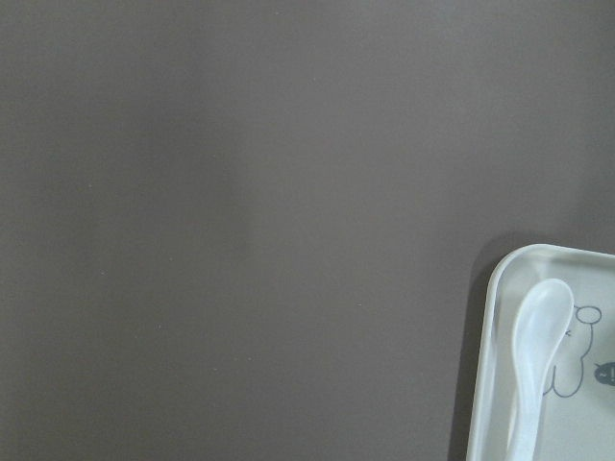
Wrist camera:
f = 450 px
camera depth of the point at (567, 359): 0.298 m
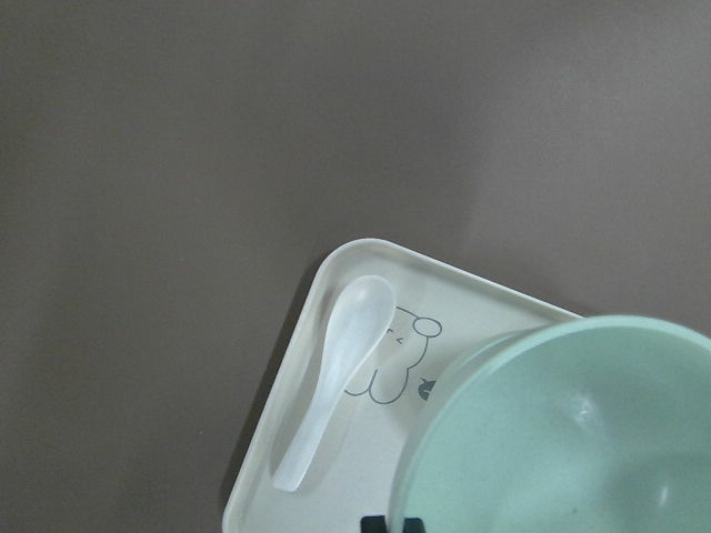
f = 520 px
camera depth of the point at (244, 415): 0.324 m
